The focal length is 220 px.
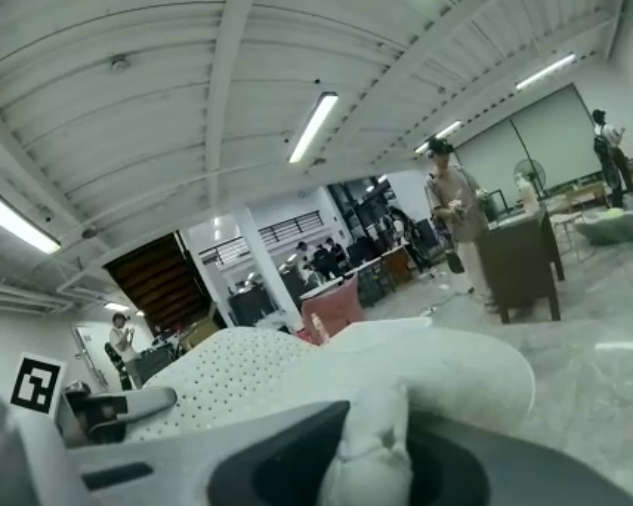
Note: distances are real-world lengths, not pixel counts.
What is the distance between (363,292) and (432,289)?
4.339 feet

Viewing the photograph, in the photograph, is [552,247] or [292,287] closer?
[552,247]

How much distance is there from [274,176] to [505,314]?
12.631ft

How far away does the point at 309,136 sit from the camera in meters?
2.662

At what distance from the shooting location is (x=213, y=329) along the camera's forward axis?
304.3cm

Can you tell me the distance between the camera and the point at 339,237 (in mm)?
5322

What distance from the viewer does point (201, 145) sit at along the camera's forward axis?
243.0 centimetres

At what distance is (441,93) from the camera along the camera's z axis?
3.109m

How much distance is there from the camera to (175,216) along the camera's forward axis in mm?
3180

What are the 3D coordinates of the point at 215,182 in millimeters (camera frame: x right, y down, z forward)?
(-1349, -951, 2959)

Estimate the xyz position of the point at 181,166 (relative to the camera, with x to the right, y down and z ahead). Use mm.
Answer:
(-1612, -1057, 2536)

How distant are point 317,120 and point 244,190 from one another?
186.1 cm

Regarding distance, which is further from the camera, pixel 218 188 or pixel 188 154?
pixel 218 188

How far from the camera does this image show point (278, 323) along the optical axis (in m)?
2.947

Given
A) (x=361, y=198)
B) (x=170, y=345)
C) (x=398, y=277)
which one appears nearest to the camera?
(x=170, y=345)

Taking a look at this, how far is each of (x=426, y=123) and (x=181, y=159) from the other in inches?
166.36

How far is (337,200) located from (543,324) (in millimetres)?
4822

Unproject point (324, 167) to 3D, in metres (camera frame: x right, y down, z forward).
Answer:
(0.133, -1.727, 4.544)

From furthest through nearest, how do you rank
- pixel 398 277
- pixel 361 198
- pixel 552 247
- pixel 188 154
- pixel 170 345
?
pixel 361 198
pixel 398 277
pixel 170 345
pixel 188 154
pixel 552 247

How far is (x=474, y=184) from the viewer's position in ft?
5.487

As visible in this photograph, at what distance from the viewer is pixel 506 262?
4.003 ft

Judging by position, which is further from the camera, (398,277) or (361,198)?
(361,198)

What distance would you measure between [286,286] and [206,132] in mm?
2480
